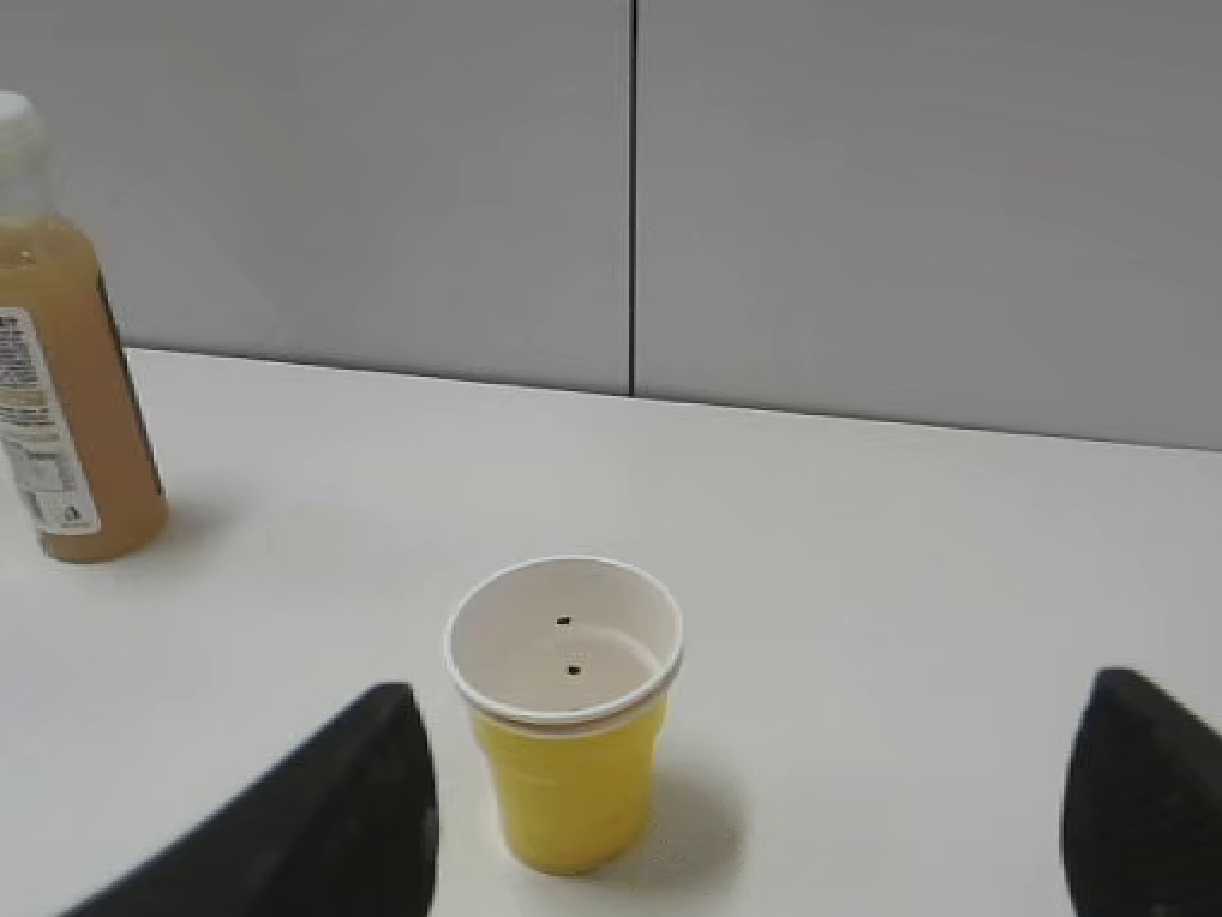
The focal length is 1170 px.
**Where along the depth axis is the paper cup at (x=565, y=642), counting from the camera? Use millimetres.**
385 millimetres from the camera.

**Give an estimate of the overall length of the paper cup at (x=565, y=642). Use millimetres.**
96 millimetres end to end.

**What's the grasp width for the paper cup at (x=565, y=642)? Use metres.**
It's about 0.059 metres across.

